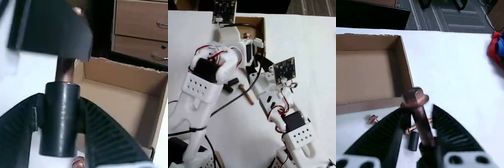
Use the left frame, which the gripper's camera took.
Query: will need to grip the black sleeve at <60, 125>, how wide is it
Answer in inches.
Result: 0.7 in
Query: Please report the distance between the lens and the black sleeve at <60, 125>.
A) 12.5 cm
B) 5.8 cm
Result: A
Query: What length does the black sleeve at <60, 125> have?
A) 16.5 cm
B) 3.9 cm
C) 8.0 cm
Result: B
